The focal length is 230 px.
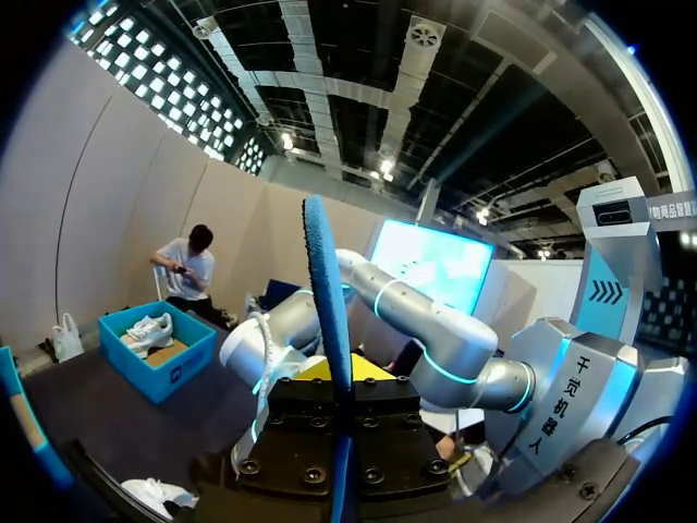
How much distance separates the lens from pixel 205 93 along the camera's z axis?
3415 mm

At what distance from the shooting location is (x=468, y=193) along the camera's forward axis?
5638 millimetres

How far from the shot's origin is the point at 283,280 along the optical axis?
8.382ft

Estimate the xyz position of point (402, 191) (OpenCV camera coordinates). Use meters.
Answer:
(1.826, -2.459, 7.105)

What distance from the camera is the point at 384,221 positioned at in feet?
7.062

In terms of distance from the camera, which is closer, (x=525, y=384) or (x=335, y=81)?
(x=525, y=384)

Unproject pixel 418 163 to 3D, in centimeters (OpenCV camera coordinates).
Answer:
(196.7, -279.2, 562.6)

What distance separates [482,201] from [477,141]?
286.0 centimetres

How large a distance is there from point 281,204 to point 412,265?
66.19 inches

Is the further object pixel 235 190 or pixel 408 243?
pixel 235 190

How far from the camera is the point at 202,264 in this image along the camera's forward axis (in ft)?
5.652

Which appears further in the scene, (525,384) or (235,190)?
(235,190)

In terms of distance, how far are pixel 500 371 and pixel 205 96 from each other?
6330 mm

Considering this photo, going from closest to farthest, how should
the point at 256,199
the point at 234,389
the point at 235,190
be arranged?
the point at 234,389 < the point at 235,190 < the point at 256,199

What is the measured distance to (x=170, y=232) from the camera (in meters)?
1.909

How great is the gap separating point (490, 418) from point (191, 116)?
6225 mm

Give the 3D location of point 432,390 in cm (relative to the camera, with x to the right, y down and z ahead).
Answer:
(15.0, 21.5, 33.9)

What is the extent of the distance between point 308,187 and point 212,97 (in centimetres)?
430.7

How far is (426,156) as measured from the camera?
5.221 meters

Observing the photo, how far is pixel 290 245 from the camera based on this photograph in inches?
101.16

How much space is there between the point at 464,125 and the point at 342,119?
9.393 feet

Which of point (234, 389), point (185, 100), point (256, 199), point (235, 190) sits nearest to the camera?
point (234, 389)

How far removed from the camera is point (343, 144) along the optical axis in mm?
5843
